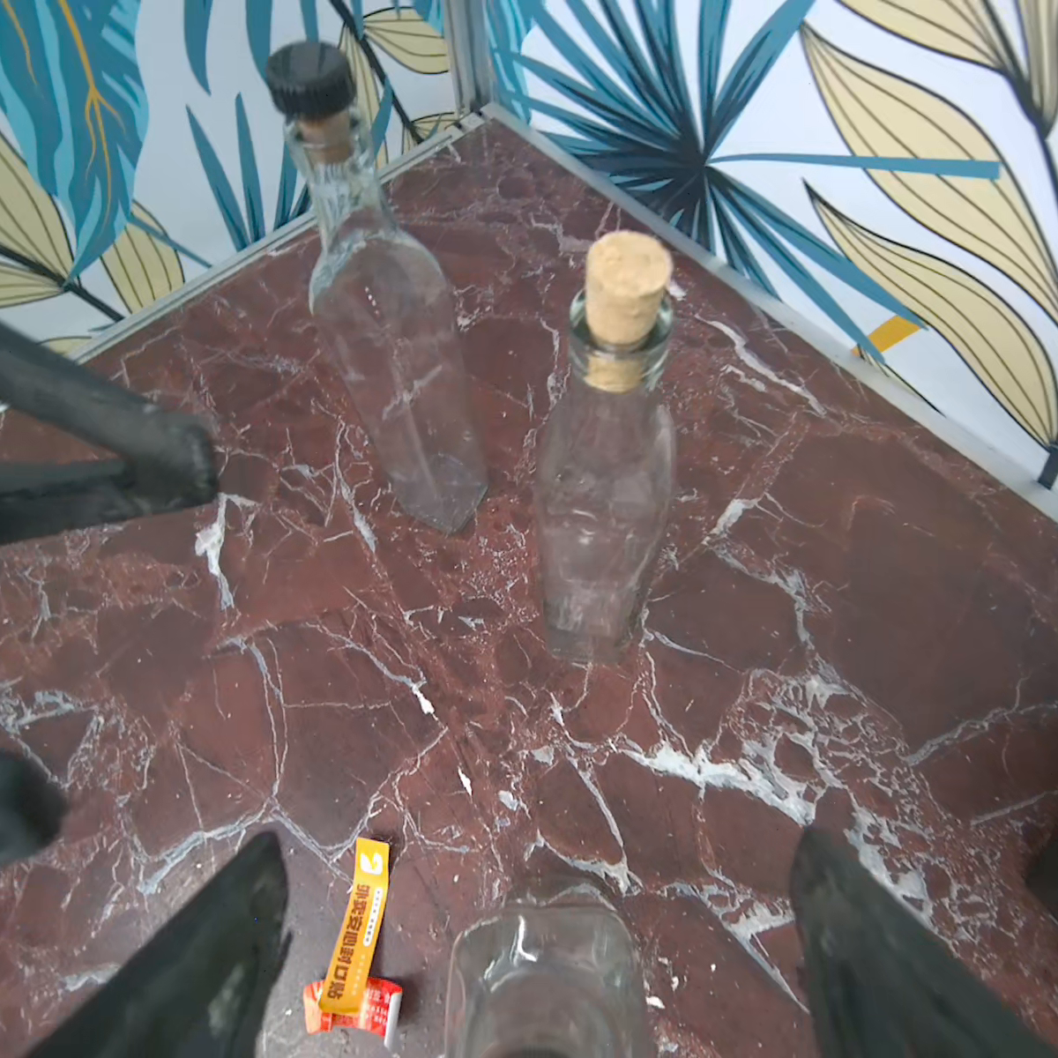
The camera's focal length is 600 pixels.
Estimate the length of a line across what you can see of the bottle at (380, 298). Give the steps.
Real size ≈ 26.9 cm
Edges: (274, 54), (473, 512)
Size in the image = √((473 − 274)² + (512 − 54)²) = 499 px
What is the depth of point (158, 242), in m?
0.577
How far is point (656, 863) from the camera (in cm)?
33.7
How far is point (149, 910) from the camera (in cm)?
33.9
